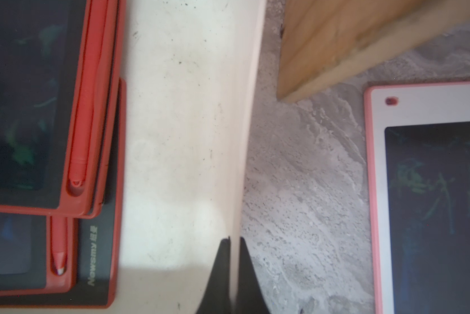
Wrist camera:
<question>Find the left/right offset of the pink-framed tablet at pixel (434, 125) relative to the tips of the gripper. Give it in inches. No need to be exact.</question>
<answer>right: 6 in</answer>
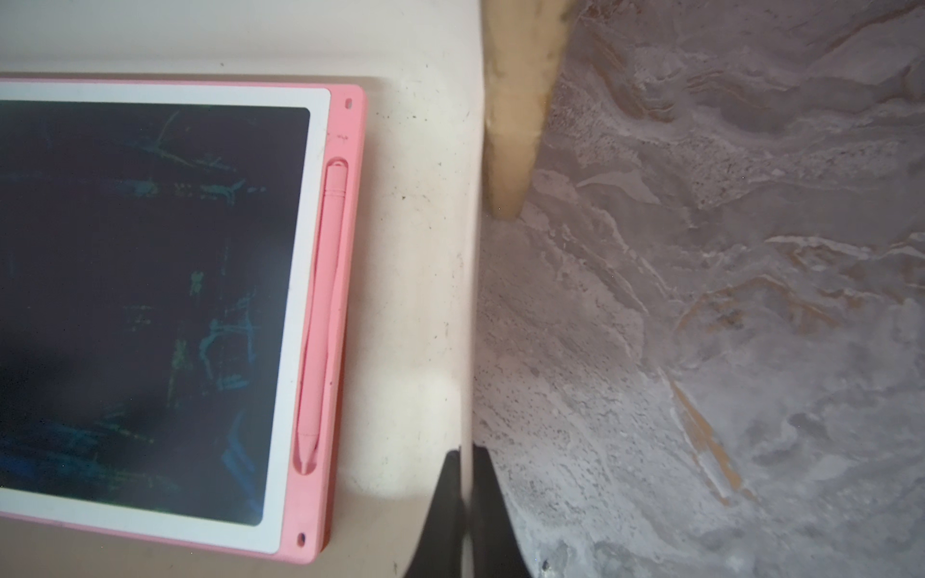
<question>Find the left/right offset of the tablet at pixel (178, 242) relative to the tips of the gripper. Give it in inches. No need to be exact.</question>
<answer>left: 5 in</answer>
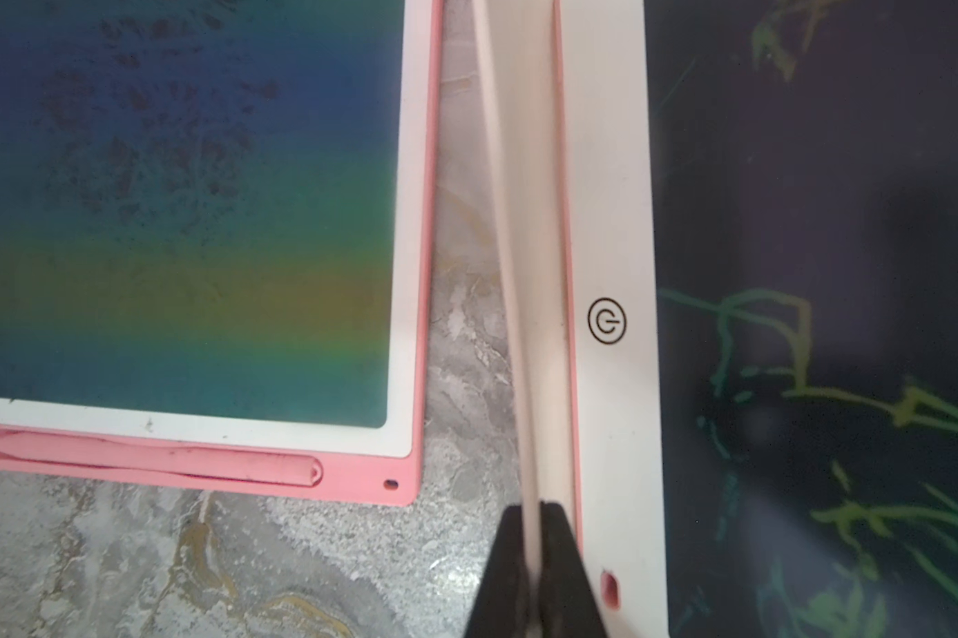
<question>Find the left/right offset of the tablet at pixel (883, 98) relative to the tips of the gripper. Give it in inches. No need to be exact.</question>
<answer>right: 3 in</answer>
